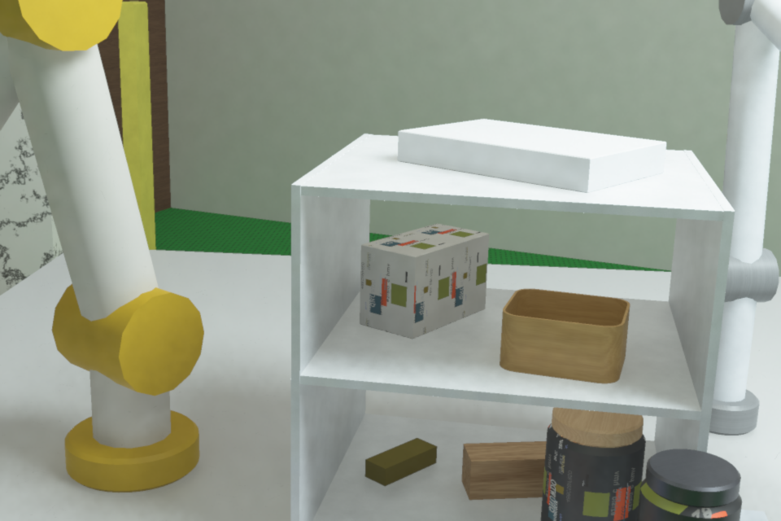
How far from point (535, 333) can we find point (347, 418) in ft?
0.930

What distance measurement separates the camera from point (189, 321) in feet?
3.228

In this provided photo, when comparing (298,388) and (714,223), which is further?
(298,388)

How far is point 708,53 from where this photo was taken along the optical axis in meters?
3.898

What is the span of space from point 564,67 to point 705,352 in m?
3.475

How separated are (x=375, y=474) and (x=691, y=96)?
329.8 cm

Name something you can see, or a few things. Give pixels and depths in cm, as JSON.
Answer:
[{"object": "box", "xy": [423, 279], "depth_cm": 92.1}]

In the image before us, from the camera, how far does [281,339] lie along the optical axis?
1.404 m

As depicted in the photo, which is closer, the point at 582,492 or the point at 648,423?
the point at 582,492

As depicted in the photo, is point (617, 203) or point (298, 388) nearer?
point (617, 203)

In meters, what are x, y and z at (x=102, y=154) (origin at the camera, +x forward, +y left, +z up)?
(0.892, 0.250, 0.092)

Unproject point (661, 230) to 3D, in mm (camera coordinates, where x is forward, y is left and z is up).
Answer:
(4121, -1086, 119)

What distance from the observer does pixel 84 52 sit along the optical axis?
0.861 m

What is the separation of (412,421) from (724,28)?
3165 mm

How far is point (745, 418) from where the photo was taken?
1.131 m

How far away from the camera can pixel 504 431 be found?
111.4 centimetres

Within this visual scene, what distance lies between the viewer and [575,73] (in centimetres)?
411.1

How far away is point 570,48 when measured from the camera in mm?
4096
